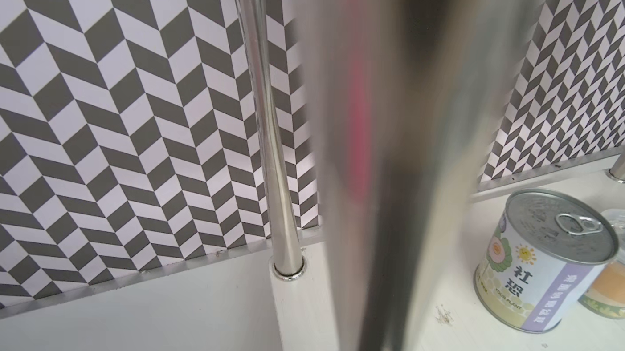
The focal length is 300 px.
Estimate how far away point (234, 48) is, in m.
0.26
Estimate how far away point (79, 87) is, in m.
0.24
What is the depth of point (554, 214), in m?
0.23
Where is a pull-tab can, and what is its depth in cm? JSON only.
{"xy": [539, 259], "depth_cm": 20.3}
